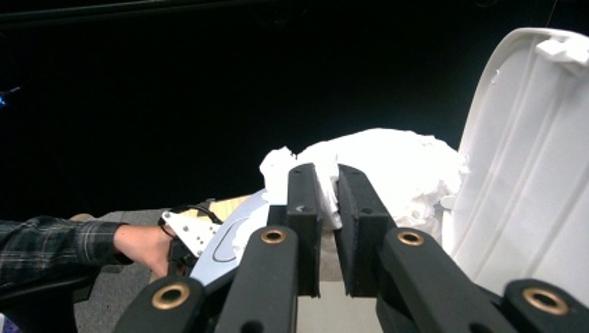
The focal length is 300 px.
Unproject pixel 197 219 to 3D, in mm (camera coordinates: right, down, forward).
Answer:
(-128, 72, 402)

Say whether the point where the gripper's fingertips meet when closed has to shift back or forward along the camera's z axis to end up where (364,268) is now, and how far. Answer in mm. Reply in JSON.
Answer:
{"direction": "back", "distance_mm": 29}

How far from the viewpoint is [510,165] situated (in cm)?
13.5

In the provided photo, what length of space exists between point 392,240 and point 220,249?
15.7 centimetres

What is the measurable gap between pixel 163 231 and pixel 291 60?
92.2cm

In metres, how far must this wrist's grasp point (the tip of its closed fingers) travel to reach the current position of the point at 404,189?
0.04

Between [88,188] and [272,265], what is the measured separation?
59.97 inches

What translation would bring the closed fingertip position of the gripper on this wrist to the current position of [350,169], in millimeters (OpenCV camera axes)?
(13, -5, 2)

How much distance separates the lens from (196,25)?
1.06 m

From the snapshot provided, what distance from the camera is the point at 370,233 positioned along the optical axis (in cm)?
8.1

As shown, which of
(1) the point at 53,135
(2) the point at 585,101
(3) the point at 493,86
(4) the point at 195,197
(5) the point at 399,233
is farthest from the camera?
(4) the point at 195,197

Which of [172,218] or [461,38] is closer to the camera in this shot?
[172,218]

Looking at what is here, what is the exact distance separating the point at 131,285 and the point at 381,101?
1378 millimetres

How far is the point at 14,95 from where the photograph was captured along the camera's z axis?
3.501ft

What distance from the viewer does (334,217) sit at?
0.10 metres

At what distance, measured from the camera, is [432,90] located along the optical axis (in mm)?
1404

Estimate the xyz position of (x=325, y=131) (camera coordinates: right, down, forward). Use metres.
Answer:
(0.146, -0.162, 1.392)

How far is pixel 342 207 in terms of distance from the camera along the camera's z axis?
0.322 ft

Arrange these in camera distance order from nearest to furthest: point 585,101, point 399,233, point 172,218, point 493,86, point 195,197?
point 399,233
point 585,101
point 493,86
point 172,218
point 195,197

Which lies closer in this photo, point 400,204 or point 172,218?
point 400,204

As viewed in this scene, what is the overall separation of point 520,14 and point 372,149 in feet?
5.22

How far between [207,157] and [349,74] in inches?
27.98

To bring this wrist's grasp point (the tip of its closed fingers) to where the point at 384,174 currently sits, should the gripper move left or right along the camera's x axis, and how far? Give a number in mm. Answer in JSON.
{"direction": "right", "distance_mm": 30}

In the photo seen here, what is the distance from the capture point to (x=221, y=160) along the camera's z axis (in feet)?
4.46

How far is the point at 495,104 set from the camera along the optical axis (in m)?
0.17

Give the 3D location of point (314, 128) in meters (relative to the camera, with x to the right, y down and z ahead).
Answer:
(0.093, -0.172, 1.373)
